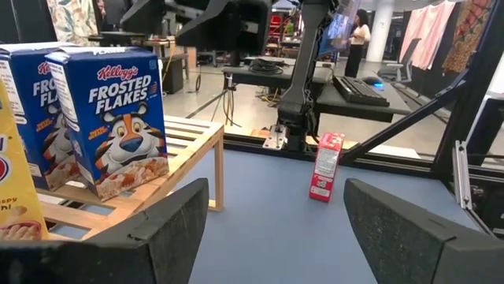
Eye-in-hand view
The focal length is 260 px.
Query: What's the vertical direction in the image for the gripper to retreat from the yellow box seen at (21, 217)?
Result: up
Query: To bring the yellow box seen at (21, 217) over to the blue box seen at (25, 72), does the robot need to move it down or up in the image?
Result: up
Query: Should the gripper move right or left so that it ends up farther from the yellow box seen at (21, 217)?
Result: right
Query: Is the blue box seen at (25, 72) to the right or left of the gripper in the image?
Result: left
